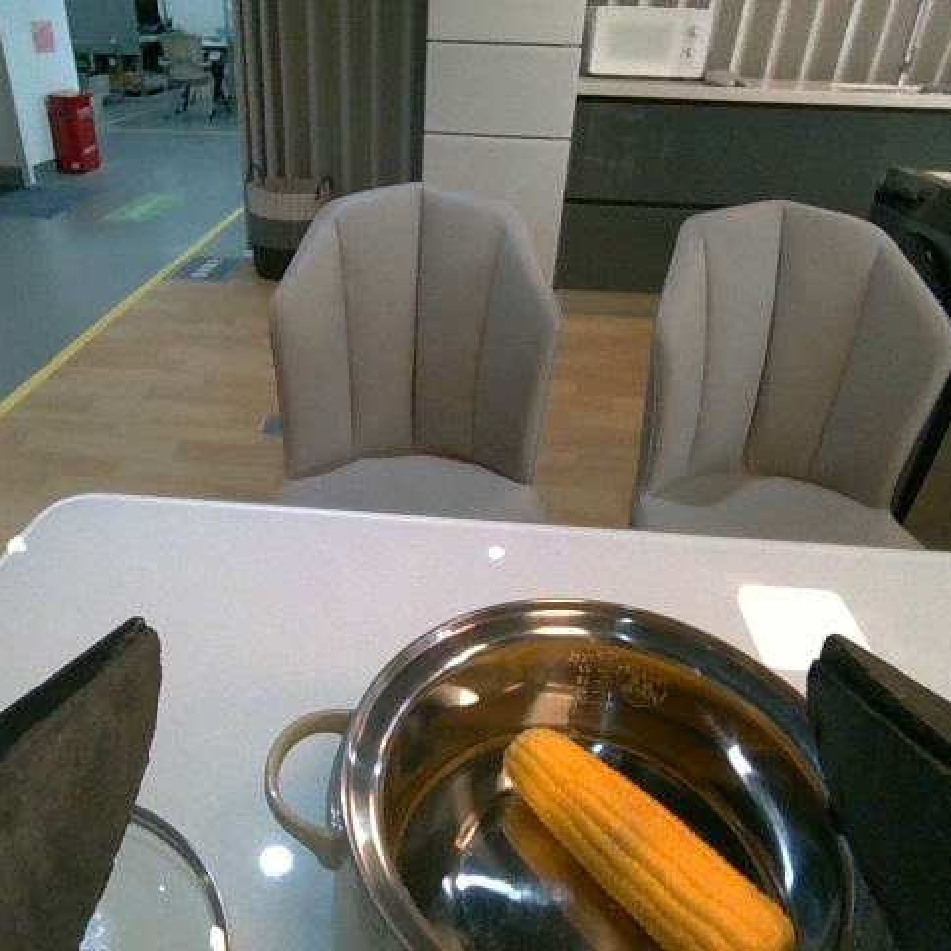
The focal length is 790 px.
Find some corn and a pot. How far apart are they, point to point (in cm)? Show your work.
Corn: pixel (650, 860), depth: about 37.6 cm
Pot: pixel (371, 795), depth: about 35.5 cm
Difference across the image: about 13.9 cm
Depth difference = 37.6 - 35.5 = 2.1 cm
Straight-line distance = sqrt(difference across the image^2 + depth difference^2) = sqrt(13.9^2 + 2.1^2) = 14.1 cm
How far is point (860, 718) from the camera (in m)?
0.089
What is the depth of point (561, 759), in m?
0.424
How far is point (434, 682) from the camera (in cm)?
42.0
